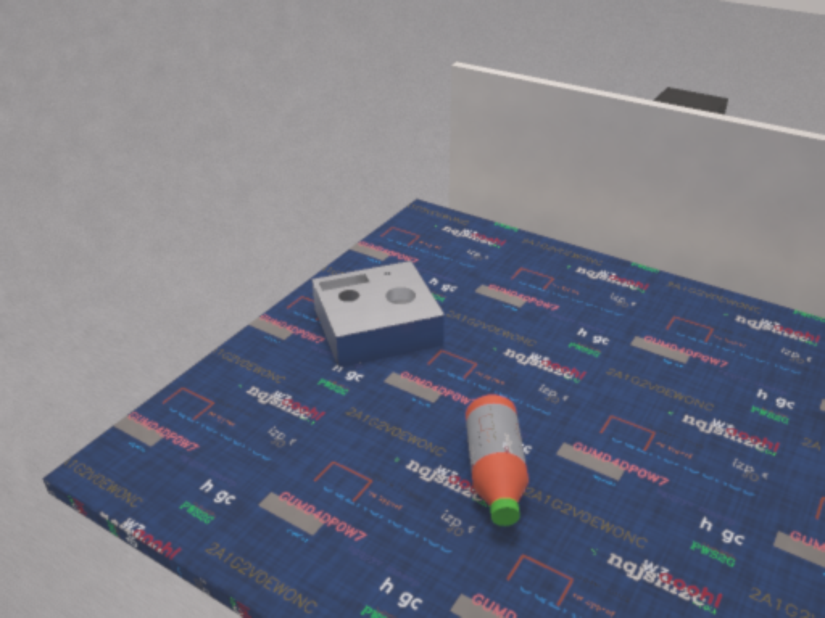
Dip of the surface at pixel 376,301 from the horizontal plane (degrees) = 1
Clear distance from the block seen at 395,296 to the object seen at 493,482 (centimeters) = 17
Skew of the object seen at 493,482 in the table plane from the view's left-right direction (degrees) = 89
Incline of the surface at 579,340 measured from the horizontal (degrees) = 0
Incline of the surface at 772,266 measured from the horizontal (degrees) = 90
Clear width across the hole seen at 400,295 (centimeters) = 4
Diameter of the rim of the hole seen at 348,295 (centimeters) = 3
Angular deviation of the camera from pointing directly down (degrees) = 54
